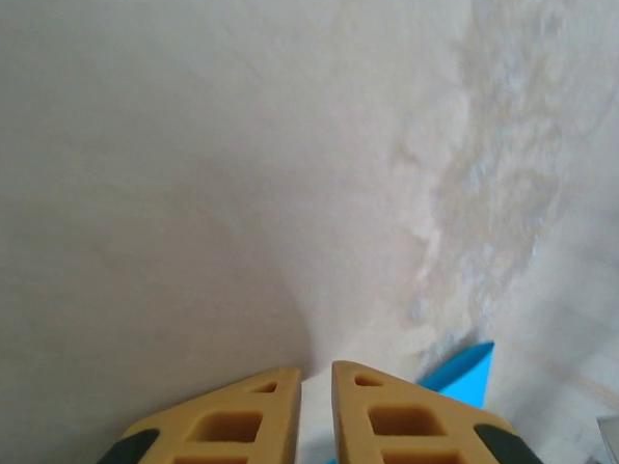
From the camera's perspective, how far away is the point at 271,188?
0.237ft

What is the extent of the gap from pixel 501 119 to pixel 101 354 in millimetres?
110

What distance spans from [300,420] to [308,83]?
7.9cm

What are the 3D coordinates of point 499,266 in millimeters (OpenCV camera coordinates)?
(66, 12, 141)

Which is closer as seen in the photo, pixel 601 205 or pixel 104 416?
pixel 104 416

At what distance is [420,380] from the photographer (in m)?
0.13

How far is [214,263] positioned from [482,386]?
4.95 inches

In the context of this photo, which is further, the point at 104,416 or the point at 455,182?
the point at 455,182

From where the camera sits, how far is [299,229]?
0.261 ft

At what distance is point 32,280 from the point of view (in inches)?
2.11

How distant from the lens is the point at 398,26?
0.255 feet

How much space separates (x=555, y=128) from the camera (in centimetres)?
13.3

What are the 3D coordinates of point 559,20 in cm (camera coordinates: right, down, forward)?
(7.0, -5.9, 11.2)

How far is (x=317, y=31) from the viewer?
67 mm

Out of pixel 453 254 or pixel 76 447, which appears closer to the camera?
pixel 76 447

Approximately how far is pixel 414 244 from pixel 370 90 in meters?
0.04

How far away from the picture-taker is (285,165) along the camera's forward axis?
0.07 m
